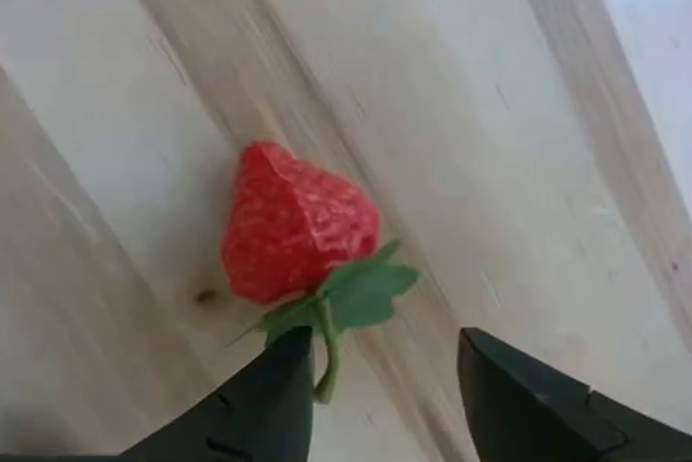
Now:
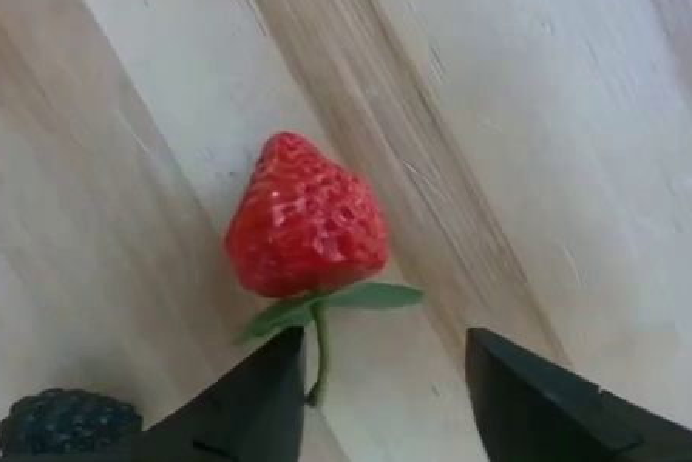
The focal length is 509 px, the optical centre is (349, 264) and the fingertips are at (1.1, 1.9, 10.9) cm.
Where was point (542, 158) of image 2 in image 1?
[457, 188]
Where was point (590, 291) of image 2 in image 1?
[508, 311]
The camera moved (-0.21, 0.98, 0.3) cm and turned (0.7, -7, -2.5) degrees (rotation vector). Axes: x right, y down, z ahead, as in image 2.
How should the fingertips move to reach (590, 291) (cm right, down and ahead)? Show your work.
Same point in image 1: (508, 311)
Lens distortion: small
Without the rotation = (508, 311) rotated by (-0.7, 7, 2.5) degrees = (577, 328)
Disparity in y = 328 − 291 = 37 px
Pixels from centre = 328 − 264 = 64 px
Depth = (focal length × move down − pixels from centre × move ahead) / disparity = (509 × 0.98 − 64 × 0.3) / 37 = (498.82 − 19.2) / 37 = 479.62 / 37 = 13.0 cm
Right of the camera = (x − centre x) × depth / focal length = (590 − 349) × 13.0 / 509 = 6.2 cm
Down from the camera = (y − centre y) × depth / focal length = (291 − 264) × 13.0 / 509 = 0.7 cm
From the fingertips = (right, down, depth) − fingertips = (6.2, 0.7, 13.0) − (1.1, 1.9, 10.9) = (5.1, -1.2, 2.1) cm
Between the fingers? no
